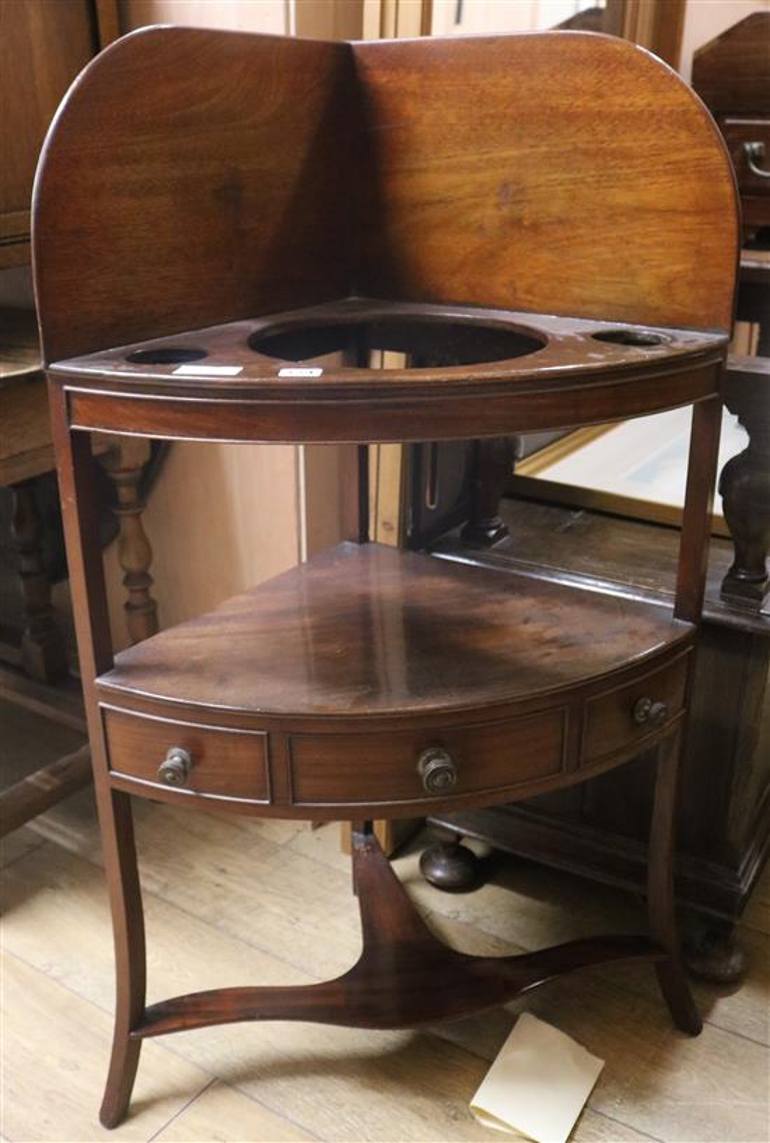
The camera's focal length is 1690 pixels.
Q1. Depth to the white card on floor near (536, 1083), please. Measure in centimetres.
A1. 176 centimetres

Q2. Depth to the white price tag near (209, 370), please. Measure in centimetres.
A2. 142 centimetres

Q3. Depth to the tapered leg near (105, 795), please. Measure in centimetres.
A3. 161 centimetres

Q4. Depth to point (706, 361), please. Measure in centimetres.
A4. 153 centimetres

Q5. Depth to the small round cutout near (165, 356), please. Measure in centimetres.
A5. 154 centimetres

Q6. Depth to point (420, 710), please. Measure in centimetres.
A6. 151 centimetres

